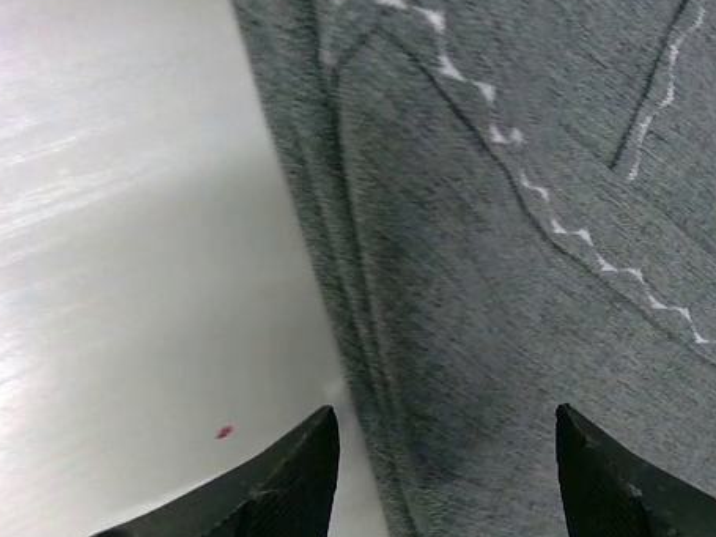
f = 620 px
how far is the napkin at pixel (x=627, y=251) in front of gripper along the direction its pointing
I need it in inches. 1.8 inches.
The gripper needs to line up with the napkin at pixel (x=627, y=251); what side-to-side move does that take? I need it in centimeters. 5.1 centimeters to the right.
